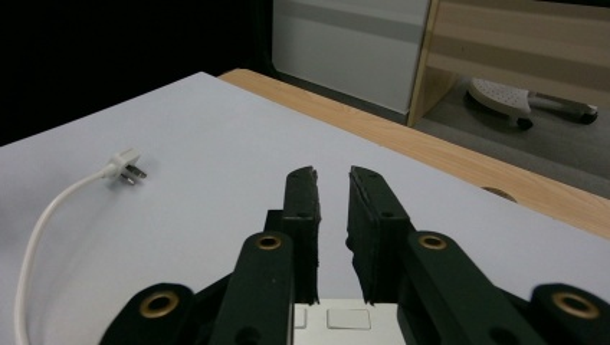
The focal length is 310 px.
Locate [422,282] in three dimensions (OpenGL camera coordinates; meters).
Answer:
(0.024, -0.022, -0.062)

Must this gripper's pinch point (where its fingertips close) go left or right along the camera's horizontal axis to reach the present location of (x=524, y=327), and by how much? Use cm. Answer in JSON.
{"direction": "right", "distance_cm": 2.5}

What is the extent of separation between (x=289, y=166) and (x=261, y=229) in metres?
0.103

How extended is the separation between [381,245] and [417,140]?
41.4 cm

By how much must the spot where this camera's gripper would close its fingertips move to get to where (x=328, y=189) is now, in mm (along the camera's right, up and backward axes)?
(19, -12, -242)

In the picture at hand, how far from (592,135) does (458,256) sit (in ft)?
6.308

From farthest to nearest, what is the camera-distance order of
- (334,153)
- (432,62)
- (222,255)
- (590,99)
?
(432,62), (590,99), (334,153), (222,255)

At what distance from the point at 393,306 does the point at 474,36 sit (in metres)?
1.296

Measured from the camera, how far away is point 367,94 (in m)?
1.563

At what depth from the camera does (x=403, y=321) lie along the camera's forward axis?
74mm

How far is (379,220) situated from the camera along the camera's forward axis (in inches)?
2.99

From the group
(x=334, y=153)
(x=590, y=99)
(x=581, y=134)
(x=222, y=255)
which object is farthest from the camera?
(x=581, y=134)

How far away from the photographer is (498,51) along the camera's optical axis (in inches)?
46.32

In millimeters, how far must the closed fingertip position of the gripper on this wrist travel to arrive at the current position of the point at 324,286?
175

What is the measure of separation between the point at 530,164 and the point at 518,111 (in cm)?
34.1

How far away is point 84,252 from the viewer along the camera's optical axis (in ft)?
0.969

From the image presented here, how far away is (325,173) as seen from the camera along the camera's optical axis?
0.376m

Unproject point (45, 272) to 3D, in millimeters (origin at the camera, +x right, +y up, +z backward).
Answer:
(-233, -90, -279)

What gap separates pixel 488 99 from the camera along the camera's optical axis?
5.159 ft

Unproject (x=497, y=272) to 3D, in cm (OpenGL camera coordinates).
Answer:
(16.6, -8.7, -26.8)

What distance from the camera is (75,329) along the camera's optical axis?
0.239 metres

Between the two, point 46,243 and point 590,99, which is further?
point 590,99

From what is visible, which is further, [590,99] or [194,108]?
[590,99]

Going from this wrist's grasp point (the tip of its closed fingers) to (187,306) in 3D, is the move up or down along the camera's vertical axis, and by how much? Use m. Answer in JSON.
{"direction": "down", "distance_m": 0.018}

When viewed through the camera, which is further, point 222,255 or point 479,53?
point 479,53

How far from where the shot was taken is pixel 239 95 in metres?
0.540

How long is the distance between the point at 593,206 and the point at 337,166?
29.0 centimetres
